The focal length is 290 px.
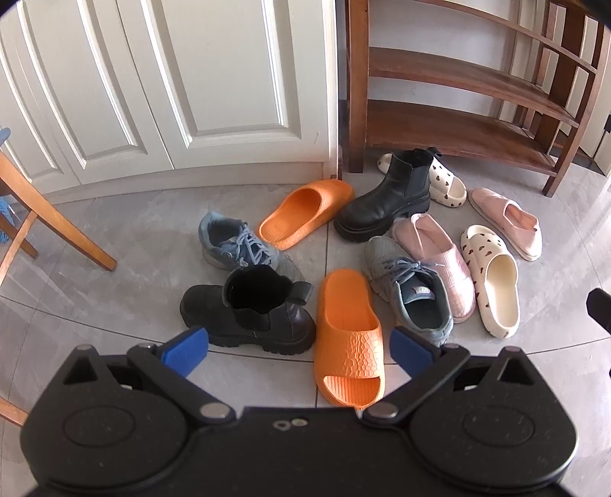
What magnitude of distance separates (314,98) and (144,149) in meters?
0.447

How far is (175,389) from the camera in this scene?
65 millimetres

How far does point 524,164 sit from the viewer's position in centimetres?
59.4

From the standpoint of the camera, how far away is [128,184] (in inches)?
28.36

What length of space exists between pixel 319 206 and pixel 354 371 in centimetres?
33.3

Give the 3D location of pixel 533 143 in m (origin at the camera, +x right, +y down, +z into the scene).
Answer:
(0.767, -0.387, 0.660)

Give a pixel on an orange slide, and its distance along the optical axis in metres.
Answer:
(349,337), 0.391 metres

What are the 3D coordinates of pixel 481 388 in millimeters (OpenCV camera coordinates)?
(48, 35, 61)

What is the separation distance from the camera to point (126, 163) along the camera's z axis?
63.6cm

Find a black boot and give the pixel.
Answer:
[252, 310]

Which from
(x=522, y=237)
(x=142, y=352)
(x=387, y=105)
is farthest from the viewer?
(x=387, y=105)

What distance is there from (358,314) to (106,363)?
407 mm

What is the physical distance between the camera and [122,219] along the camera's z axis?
0.684m

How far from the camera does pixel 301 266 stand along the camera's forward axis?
55.5 centimetres

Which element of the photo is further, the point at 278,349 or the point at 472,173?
the point at 472,173

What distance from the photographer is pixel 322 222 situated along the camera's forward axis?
1.945 feet

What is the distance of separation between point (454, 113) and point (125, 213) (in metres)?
1.055

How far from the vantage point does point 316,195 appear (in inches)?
22.61

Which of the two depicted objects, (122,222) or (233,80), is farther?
(122,222)

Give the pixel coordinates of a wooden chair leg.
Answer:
(57, 214)
